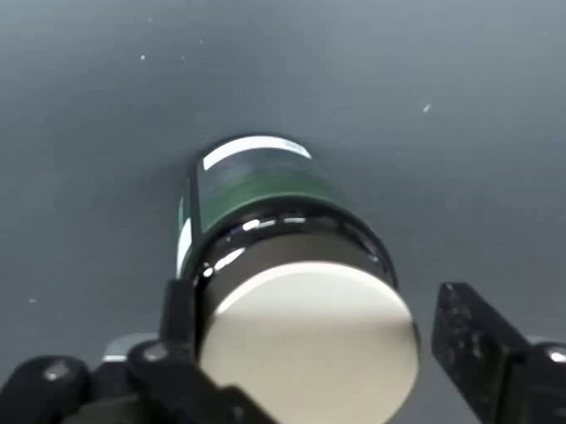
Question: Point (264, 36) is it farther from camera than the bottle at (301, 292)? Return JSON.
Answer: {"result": true}

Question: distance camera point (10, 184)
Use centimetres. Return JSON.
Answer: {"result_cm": 24.1}

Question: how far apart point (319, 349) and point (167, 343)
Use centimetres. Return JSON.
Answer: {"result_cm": 4.3}

